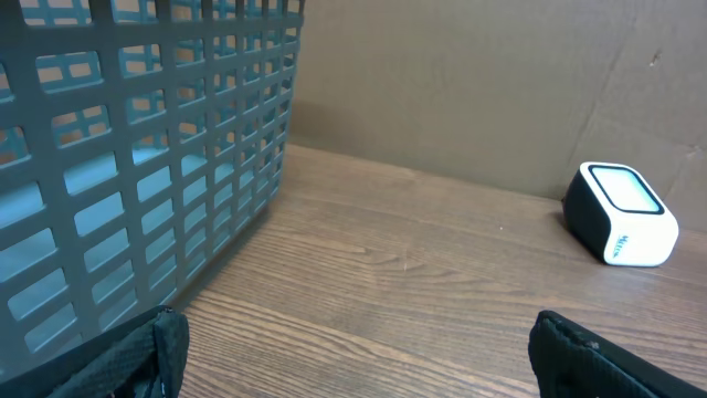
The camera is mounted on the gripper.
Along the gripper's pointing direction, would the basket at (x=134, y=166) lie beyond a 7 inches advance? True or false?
false
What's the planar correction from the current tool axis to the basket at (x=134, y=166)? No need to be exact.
Move the gripper 5 inches left and 0 inches up.
